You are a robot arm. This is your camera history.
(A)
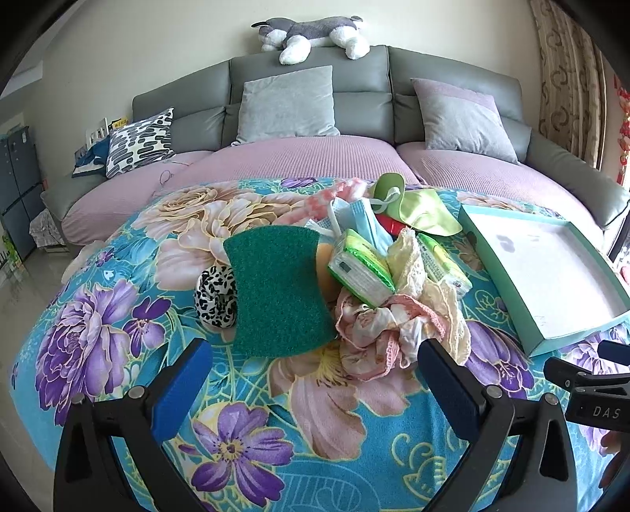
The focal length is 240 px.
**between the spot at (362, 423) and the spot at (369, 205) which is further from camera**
the spot at (369, 205)

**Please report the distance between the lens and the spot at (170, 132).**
about 95.3 cm

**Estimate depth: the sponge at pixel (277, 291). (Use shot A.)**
about 16.9 cm

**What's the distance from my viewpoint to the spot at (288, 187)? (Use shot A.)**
about 42.3 cm

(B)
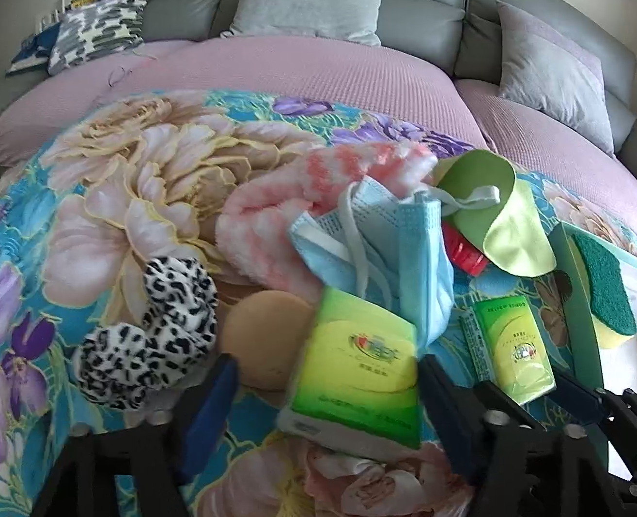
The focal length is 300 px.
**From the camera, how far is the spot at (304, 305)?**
about 14.5 cm

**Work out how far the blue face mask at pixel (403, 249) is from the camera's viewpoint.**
about 12.4 cm

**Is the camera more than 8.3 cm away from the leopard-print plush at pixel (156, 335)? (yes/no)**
yes

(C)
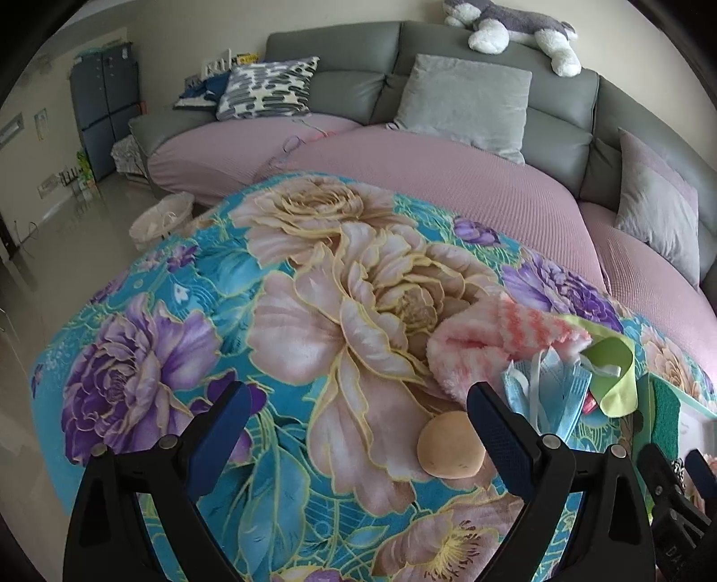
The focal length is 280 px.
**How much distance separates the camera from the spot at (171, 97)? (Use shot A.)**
about 92.5 cm

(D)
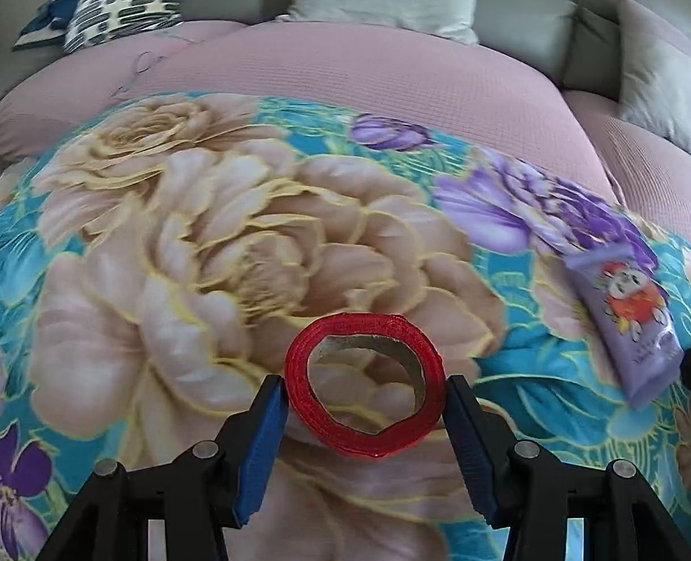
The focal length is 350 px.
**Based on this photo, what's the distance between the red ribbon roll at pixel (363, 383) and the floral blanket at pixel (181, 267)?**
about 11.3 cm

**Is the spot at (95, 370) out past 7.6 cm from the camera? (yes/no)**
yes

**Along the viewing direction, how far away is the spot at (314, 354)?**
about 12.4 cm

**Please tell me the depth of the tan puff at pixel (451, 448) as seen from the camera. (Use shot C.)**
about 15.9 cm

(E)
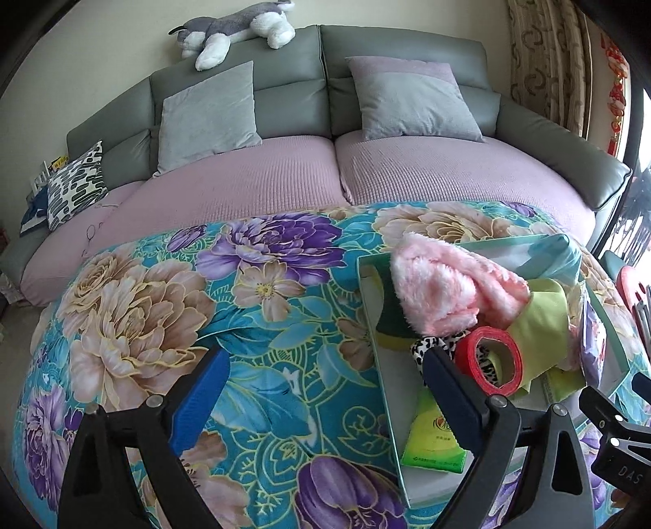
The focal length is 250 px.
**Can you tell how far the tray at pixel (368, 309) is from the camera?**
about 21.9 cm

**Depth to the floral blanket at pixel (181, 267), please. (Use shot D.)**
about 17.4 cm

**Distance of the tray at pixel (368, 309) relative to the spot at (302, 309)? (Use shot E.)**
about 7.1 cm

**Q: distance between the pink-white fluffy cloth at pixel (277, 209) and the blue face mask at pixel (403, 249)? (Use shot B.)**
about 6.8 cm

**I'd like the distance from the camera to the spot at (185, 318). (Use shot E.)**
about 25.7 cm

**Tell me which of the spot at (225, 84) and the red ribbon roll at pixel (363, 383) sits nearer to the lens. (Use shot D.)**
the red ribbon roll at pixel (363, 383)

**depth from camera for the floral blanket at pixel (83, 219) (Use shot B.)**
about 18.0 cm

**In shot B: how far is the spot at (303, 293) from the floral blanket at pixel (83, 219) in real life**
about 18.8 cm

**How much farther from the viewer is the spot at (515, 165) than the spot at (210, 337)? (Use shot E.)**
about 24.1 cm

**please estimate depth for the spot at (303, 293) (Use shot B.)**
about 15.0 cm

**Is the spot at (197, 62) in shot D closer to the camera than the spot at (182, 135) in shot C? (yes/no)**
yes

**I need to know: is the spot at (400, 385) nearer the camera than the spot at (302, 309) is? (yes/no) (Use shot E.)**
yes

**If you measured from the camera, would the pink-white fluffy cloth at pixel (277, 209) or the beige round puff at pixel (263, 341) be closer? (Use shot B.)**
the beige round puff

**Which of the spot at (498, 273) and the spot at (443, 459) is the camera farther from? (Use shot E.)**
the spot at (498, 273)

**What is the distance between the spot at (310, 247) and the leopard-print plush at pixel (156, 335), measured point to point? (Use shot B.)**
about 7.9 cm

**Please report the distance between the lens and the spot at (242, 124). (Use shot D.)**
about 27.0 cm

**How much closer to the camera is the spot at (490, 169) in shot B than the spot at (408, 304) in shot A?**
2.7 cm

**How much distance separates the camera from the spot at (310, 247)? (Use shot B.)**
about 13.7 cm

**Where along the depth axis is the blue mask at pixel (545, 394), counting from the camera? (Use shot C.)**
about 15.0 cm

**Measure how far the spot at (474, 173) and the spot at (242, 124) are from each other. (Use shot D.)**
about 19.5 cm

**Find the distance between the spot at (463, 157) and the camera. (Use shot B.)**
about 13.4 cm

